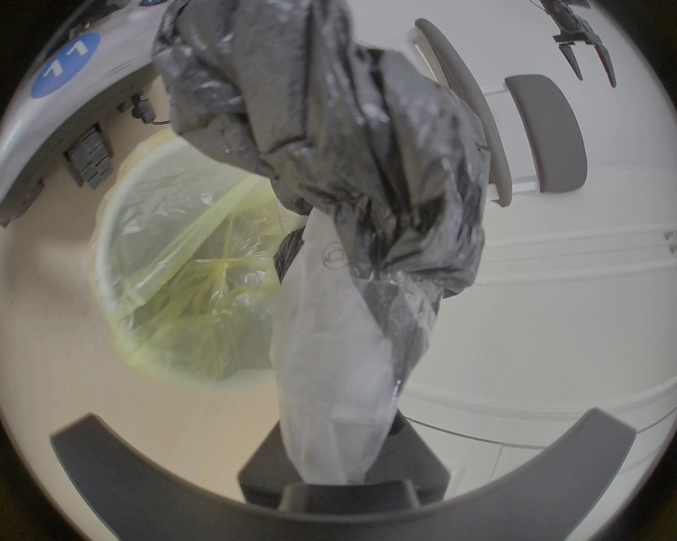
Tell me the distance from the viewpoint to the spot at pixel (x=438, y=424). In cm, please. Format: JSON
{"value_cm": 25.2}

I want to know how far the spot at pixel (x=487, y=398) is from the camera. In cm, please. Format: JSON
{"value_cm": 22.9}

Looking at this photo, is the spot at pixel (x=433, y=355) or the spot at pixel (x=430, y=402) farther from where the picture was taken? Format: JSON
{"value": "spot at pixel (x=433, y=355)"}

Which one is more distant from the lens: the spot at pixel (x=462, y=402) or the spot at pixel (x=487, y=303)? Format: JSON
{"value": "spot at pixel (x=487, y=303)"}

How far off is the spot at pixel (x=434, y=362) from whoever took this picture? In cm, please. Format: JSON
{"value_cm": 34.1}

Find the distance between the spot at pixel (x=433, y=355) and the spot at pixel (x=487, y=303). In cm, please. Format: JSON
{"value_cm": 16.9}

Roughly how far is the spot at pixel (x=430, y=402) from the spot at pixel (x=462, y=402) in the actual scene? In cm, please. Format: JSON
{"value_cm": 6.5}

